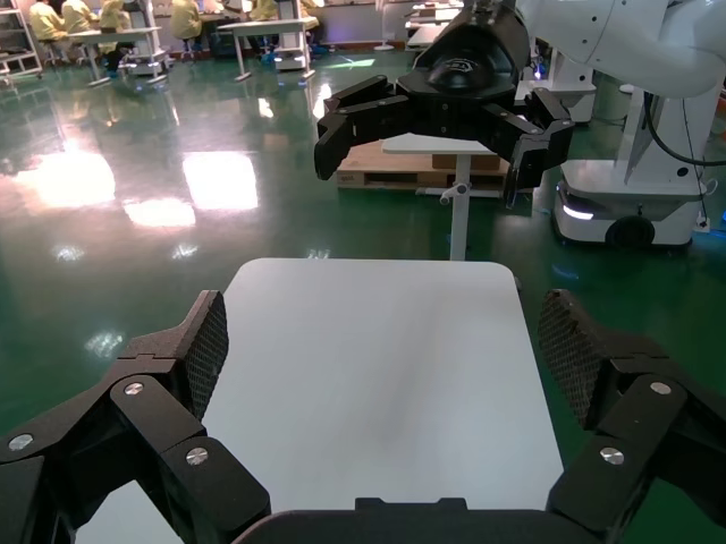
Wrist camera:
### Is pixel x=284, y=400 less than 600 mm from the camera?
nope

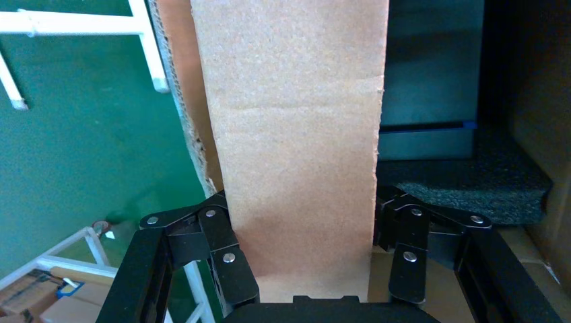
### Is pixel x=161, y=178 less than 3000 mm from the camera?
yep

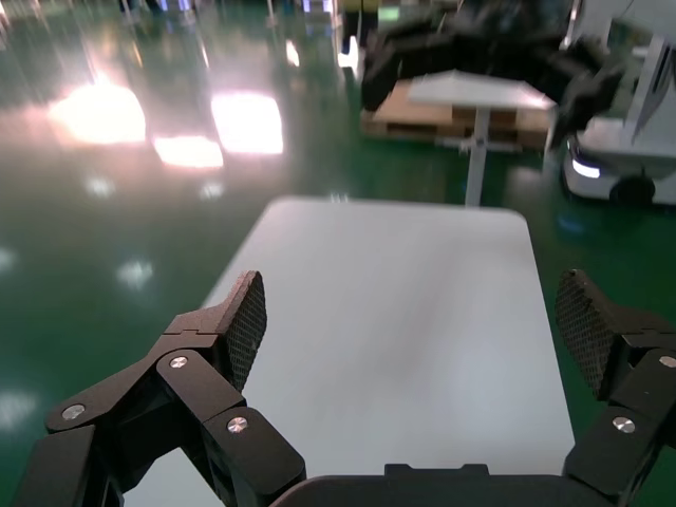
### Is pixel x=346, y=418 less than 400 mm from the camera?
nope

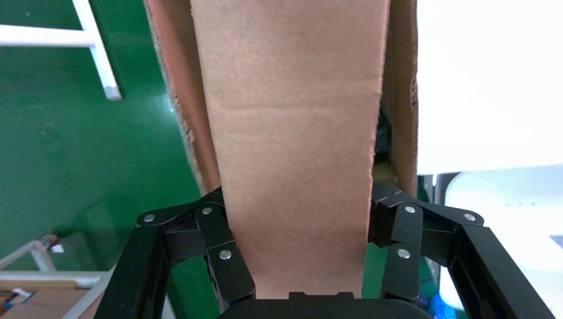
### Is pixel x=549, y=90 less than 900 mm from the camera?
yep

